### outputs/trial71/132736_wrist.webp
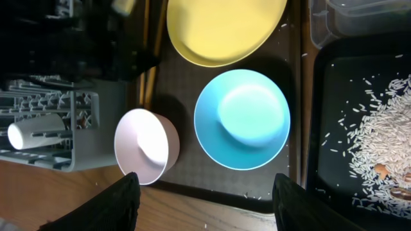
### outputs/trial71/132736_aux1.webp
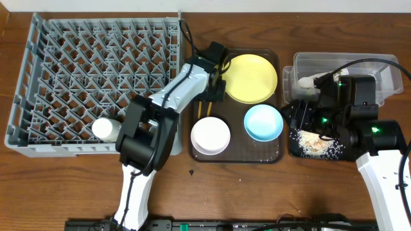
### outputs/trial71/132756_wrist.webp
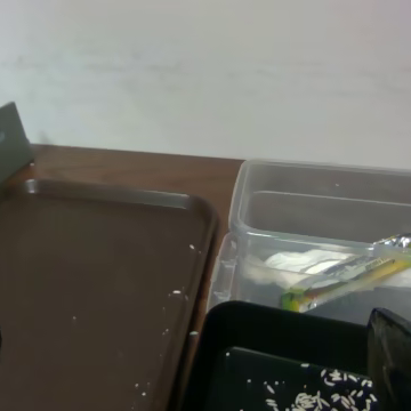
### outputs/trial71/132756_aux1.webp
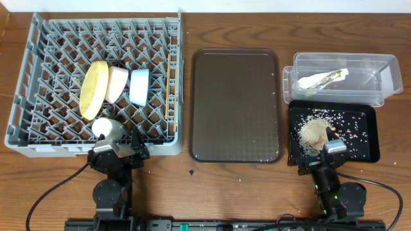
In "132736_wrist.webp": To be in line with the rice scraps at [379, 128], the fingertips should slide 18.4 centimetres right.
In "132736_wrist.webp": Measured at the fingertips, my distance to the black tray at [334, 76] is 22.3 centimetres.
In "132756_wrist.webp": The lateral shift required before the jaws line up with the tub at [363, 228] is 18.2 centimetres right.
